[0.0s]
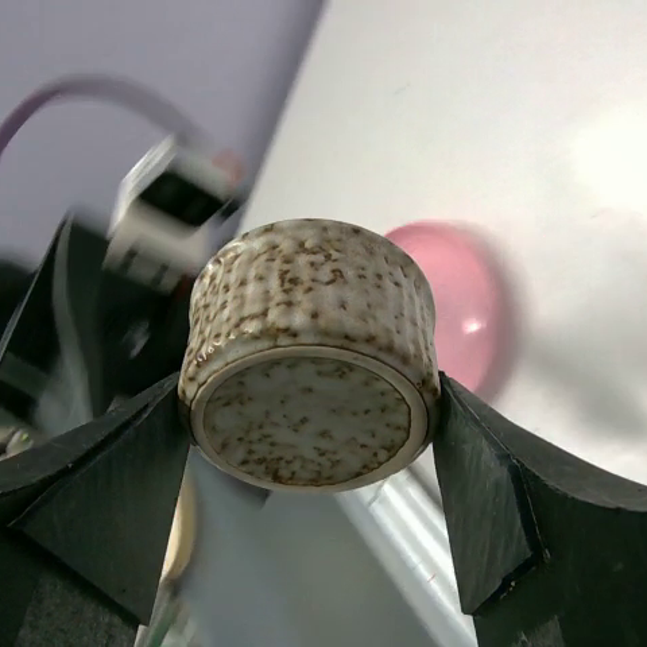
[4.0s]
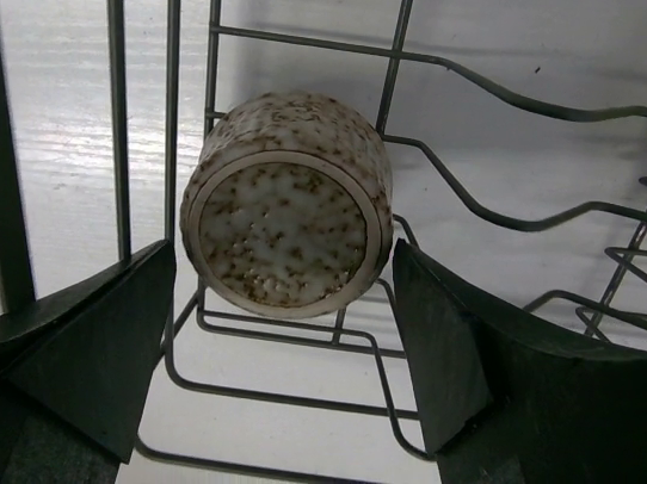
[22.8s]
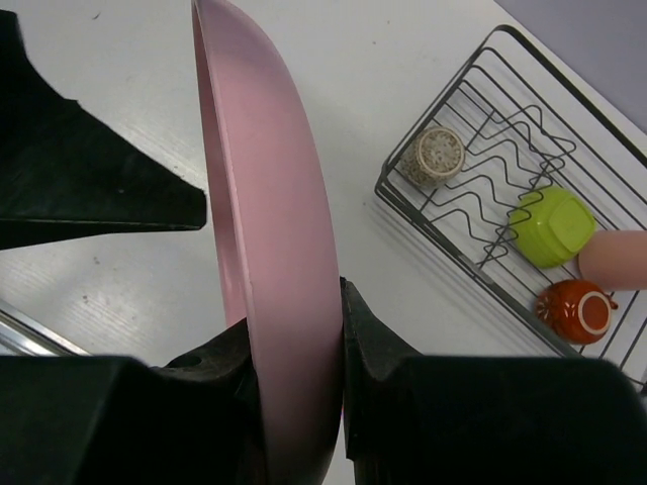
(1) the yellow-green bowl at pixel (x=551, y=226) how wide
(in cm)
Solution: Maybe 9.8 cm.
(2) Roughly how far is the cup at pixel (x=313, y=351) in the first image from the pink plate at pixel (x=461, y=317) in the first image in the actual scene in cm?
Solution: Roughly 40.6 cm in a straight line.
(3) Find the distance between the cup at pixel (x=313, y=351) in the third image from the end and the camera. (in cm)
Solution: 11.1 cm from the camera.
